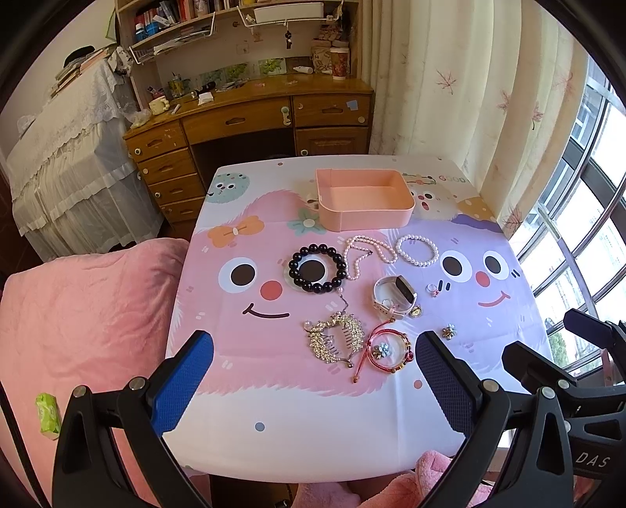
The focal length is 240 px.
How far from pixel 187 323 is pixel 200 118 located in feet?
2.976

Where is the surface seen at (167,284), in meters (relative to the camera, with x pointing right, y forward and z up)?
(-0.392, 0.571, -0.053)

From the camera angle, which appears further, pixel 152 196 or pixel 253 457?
pixel 152 196

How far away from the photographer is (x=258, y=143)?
1.026 metres

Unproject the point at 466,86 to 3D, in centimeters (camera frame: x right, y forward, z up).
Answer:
(37.7, 37.0, 43.4)

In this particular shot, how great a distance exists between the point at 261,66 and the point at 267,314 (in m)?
1.415

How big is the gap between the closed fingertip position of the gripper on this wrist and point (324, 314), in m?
0.209

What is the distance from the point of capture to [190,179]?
41.71 inches

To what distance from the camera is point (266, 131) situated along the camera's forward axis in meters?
0.933

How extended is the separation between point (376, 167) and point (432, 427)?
1.779ft

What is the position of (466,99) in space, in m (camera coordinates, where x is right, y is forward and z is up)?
(0.387, 0.399, 0.414)

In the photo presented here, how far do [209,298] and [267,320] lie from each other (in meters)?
0.105

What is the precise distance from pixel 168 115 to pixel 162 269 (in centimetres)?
75.5

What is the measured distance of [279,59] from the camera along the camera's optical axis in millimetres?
994

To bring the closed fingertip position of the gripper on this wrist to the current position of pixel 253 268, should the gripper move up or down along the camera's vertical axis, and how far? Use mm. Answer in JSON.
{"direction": "up", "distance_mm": 29}

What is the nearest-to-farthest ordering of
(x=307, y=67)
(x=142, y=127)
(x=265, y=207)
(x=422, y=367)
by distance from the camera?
(x=422, y=367) < (x=265, y=207) < (x=142, y=127) < (x=307, y=67)

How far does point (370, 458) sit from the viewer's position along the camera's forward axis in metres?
0.219

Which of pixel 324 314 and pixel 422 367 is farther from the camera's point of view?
pixel 324 314

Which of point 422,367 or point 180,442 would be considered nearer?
point 422,367

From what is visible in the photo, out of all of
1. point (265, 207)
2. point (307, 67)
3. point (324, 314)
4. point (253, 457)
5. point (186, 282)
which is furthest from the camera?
point (307, 67)

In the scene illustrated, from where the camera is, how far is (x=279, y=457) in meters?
0.226

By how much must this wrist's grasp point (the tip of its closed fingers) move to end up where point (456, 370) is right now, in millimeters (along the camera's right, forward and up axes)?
(54, -58, -5)

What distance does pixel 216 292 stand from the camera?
362mm

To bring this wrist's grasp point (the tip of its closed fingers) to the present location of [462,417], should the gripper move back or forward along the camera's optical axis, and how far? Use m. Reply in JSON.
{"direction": "back", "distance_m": 0.072}

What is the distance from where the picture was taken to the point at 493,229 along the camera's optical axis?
0.413 metres

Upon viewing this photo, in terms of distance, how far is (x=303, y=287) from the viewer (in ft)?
1.153

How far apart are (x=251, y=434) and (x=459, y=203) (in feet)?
1.912
